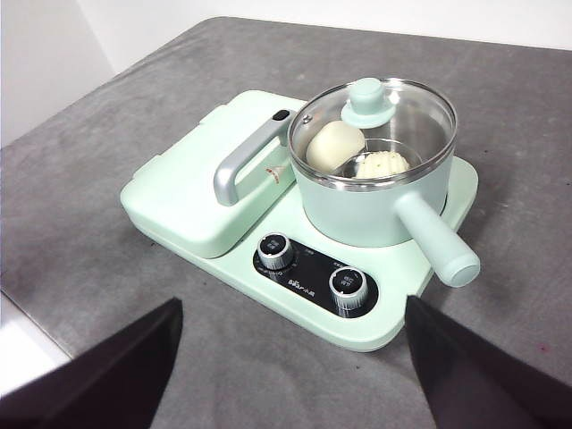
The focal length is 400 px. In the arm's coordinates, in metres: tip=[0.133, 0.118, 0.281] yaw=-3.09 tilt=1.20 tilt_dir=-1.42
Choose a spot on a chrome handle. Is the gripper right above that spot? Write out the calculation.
Chrome handle: at (274, 127)
Where the gripper would land: below the picture
Offset right in the picture ≈ -0.051 m
Offset up in the picture ≈ 0.320 m
Picture right, in the arm's axes = (cos(yaw), sin(yaw)) = (cos(-3.09), sin(-3.09)) = (-0.999, -0.052)
Picture up, in the arm's axes = (-sin(yaw), cos(yaw)) = (0.052, -0.999)
Move = offset right × picture right + offset up × picture up = -0.051 × (-0.999, -0.052) + 0.320 × (0.052, -0.999) = (0.068, -0.317) m
Target = tip + move = (0.133, 0.118) + (0.068, -0.317) = (0.201, -0.199) m
Length of the move = √(0.068² + (-0.317)²) = 0.324 m
Lined up (within 0.02 m)? 0.324 ≥ 0.02, so no
